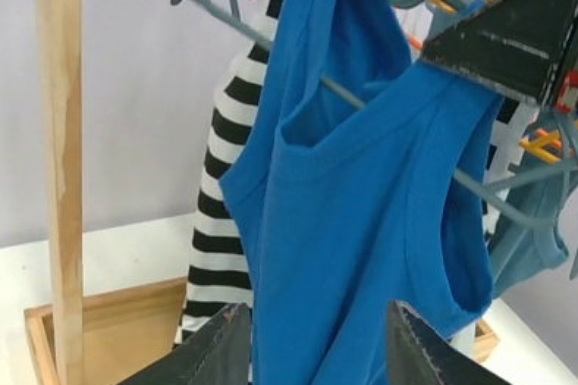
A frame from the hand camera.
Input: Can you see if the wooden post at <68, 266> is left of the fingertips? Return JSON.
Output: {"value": true}
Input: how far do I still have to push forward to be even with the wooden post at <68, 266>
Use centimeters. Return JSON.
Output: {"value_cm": 18.9}
